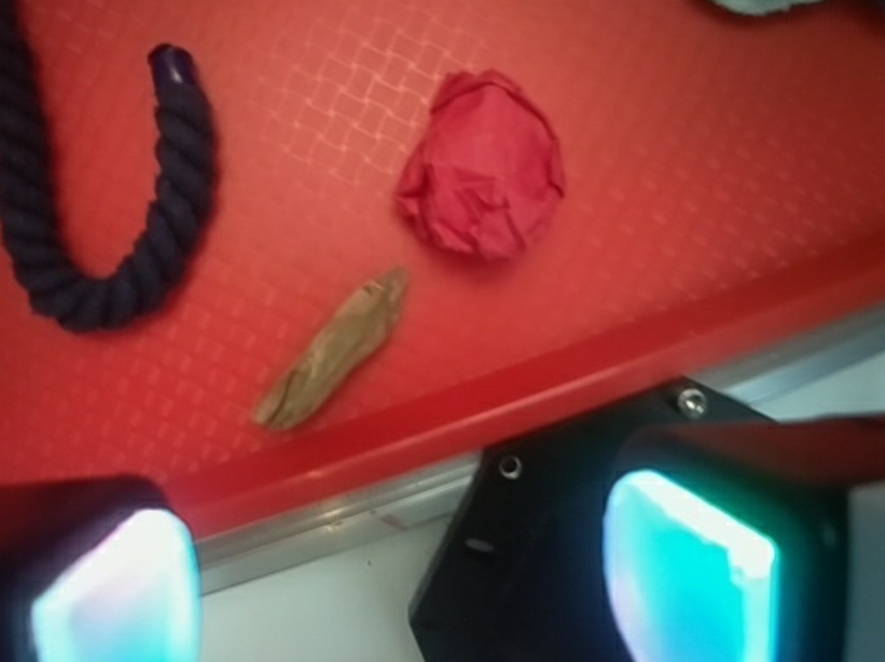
Q: Should the operator aim the camera further left or right to push the red tray at column 775, row 174 out of the frame sooner?
A: Left
Q: Moving the red tray at column 775, row 174 which way, right or left, would make it less off-centre in the picture?
A: Left
